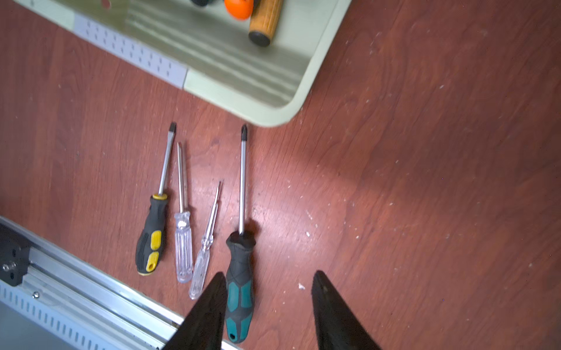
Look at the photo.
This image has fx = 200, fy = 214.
the wooden handle at (264, 18)-the spot at pixel (422, 325) closer to camera: wooden handle at (264, 18)
the spot at pixel (192, 316)-the spot at pixel (308, 220) closer to camera: spot at pixel (192, 316)
the teal handle at (240, 288) depth (from camera) (metres): 0.191
Euclidean the teal handle at (240, 288)–the wooden handle at (264, 18) (metres): 0.221
lens-to-spot at pixel (442, 305) distance (metres): 0.185
the spot at pixel (367, 235) distance from viewpoint (metres): 0.187
measured distance the spot at pixel (422, 325) to the spot at pixel (367, 235) (metres): 0.101
depth at the spot at pixel (231, 50) (metres): 0.180
